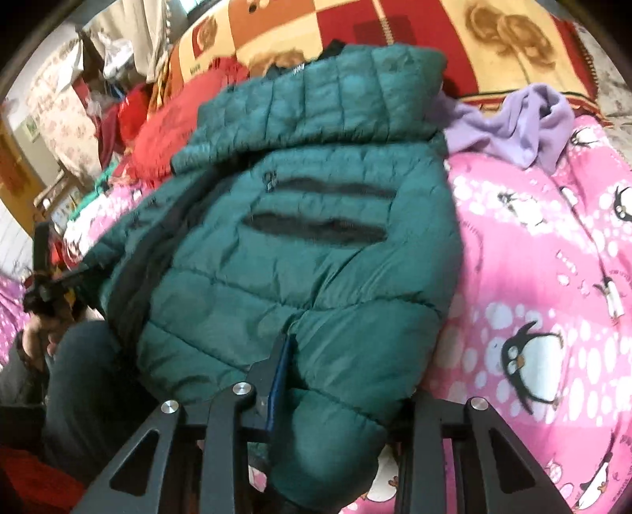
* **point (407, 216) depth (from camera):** 14.2 centimetres
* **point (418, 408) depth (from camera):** 6.8 centimetres
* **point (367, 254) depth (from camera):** 13.0 centimetres
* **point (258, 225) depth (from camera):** 17.2 centimetres
